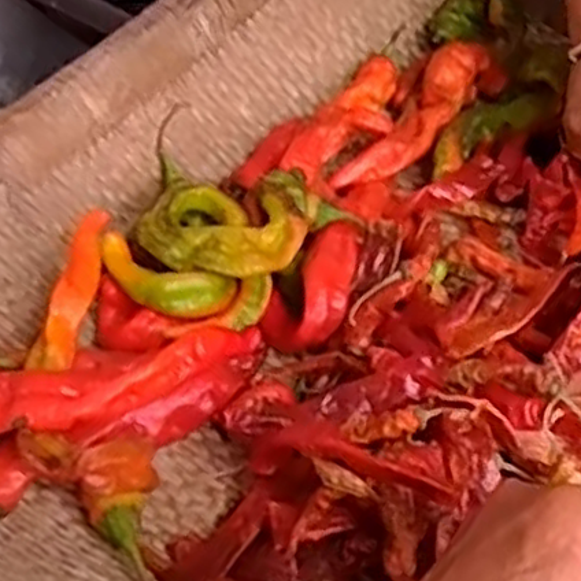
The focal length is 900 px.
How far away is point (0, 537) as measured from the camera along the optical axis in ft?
1.35

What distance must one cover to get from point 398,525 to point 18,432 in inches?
6.79

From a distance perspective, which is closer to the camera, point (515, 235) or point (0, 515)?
point (0, 515)

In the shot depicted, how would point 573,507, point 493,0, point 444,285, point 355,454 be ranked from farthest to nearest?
point 493,0 > point 444,285 > point 355,454 > point 573,507

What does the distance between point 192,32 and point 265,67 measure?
0.197 feet

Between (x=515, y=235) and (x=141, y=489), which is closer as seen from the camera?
(x=141, y=489)

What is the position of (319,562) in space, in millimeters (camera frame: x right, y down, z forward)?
(13, 117, 390)

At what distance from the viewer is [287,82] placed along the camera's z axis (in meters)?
0.60

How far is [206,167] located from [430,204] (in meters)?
0.14

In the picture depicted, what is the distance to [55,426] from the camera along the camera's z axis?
0.41m

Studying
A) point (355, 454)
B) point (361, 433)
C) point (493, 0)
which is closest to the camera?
point (355, 454)

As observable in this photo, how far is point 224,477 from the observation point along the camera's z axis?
1.472ft

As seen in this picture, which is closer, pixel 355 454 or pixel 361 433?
pixel 355 454

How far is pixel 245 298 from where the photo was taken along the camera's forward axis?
0.49m

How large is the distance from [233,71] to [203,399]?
231 millimetres

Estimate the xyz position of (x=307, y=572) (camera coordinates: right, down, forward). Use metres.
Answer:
(0.007, 0.120, 0.388)

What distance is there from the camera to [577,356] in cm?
44.3

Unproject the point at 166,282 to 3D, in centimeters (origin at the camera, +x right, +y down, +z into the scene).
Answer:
(-6.3, -0.4, 46.1)

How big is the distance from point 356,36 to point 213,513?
14.20 inches

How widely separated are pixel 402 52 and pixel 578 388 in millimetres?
315

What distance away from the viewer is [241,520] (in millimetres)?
412

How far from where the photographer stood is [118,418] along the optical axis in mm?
430

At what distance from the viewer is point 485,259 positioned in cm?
52.2
